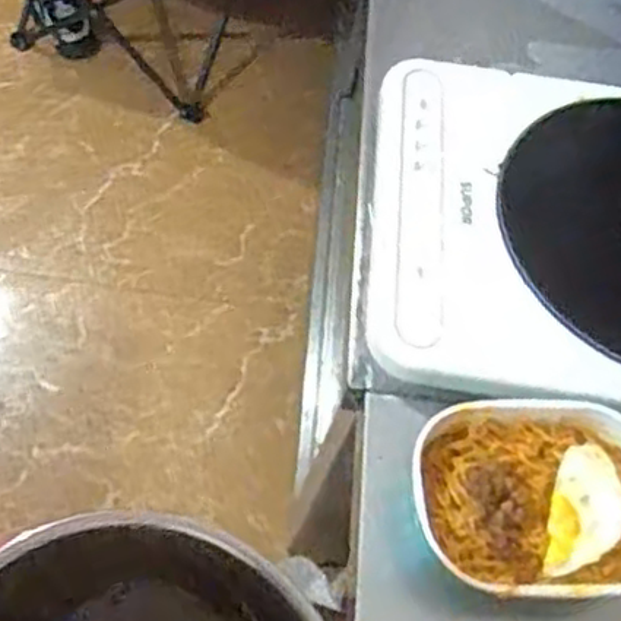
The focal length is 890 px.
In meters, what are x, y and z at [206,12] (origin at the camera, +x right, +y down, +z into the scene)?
(-0.188, -0.542, 1.547)

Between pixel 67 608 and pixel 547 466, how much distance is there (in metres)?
0.270

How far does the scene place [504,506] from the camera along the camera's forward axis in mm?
510

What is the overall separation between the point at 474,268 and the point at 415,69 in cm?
16.3

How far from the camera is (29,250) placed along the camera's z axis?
1370mm

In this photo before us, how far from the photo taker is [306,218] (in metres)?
1.438

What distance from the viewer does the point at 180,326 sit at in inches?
53.91

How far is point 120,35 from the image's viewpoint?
58.56 inches

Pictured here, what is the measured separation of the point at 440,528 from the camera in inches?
20.30

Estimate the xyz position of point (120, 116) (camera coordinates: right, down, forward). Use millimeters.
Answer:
(-328, -335, 1475)

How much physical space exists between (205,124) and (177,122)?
4.9 centimetres

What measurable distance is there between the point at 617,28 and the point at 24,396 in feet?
3.074

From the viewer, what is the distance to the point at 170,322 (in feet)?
4.493

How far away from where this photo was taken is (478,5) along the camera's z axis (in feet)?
2.485

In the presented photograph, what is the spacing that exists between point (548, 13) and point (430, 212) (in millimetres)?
281

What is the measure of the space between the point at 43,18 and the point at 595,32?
3.473 feet

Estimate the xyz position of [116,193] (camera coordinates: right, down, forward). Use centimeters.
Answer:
(-32.1, -19.3, 142.6)

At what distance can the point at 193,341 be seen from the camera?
1.360m
